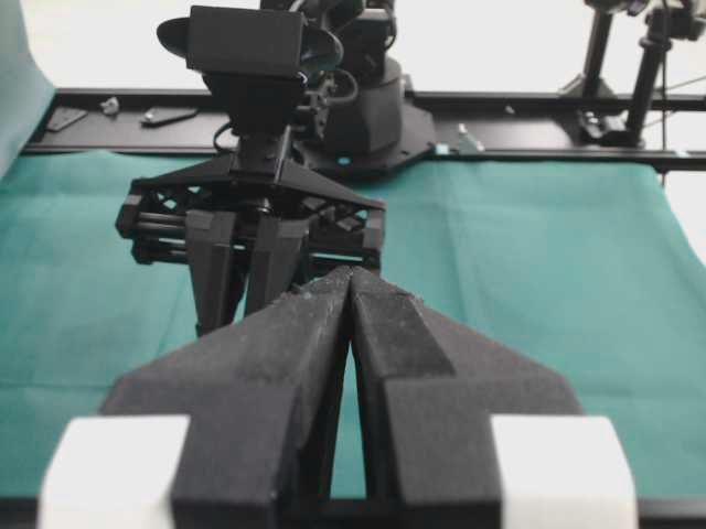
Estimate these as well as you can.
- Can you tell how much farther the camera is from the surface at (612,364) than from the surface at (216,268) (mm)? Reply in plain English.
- Compared with the surface at (216,268), the surface at (612,364) is farther from the lens by 178mm.
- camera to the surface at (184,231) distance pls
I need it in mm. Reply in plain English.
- The camera's distance to the surface at (184,231) comes out to 340mm.
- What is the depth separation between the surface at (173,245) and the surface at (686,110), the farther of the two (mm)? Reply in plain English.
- The difference in camera distance, the surface at (686,110) minus the surface at (173,245), is 464mm.
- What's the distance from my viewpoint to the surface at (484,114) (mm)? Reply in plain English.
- In camera coordinates, the surface at (484,114) has a depth of 810mm.
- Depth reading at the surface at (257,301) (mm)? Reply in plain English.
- Relative to the camera, the surface at (257,301) sits at a depth of 310mm.
